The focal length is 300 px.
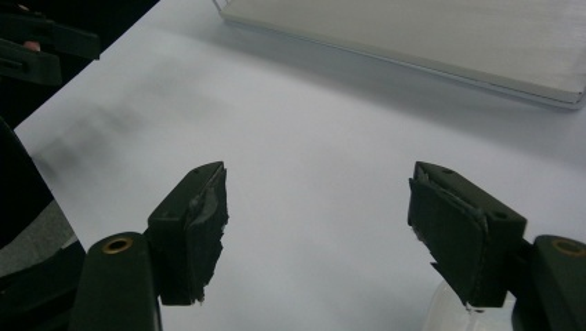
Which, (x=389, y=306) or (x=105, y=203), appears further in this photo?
(x=105, y=203)

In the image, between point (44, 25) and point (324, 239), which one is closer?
point (324, 239)

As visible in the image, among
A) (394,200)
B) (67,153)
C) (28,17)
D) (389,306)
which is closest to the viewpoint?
(389,306)

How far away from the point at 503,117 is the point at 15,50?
0.35 metres

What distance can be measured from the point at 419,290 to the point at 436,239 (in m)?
0.12

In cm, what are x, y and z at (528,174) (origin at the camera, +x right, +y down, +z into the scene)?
(15.2, 0.6, 19.2)

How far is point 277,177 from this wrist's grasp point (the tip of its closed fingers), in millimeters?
147

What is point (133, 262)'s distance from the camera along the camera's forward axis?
2.45 inches

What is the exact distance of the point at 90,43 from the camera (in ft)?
0.93

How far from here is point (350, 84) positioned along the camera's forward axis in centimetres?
28.1

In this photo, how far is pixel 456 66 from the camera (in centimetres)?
23.4

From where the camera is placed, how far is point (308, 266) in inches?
8.28

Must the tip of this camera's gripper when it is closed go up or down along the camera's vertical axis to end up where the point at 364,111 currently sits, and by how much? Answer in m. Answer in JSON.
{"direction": "up", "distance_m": 0.054}

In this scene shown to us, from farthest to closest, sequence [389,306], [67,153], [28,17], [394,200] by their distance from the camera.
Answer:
1. [67,153]
2. [28,17]
3. [394,200]
4. [389,306]

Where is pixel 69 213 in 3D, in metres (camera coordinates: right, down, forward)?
(-0.240, 0.052, 0.322)

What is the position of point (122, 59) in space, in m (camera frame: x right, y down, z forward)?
(-0.259, -0.160, 0.454)

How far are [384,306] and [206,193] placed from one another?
150 mm

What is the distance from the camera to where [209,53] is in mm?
388

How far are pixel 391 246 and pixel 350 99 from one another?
13.6 centimetres

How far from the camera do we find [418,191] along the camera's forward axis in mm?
94

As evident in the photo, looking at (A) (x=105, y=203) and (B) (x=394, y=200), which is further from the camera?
(A) (x=105, y=203)

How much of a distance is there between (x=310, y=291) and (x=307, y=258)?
0.02 m

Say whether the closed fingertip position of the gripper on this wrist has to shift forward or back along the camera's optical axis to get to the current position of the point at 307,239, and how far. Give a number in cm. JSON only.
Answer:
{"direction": "forward", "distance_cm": 10.9}

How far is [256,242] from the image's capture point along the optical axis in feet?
0.77

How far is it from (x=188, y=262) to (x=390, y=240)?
0.16 m

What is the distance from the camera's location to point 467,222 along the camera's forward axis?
0.237 feet

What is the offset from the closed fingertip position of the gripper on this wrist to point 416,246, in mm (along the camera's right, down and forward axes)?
(72, 46, 82)
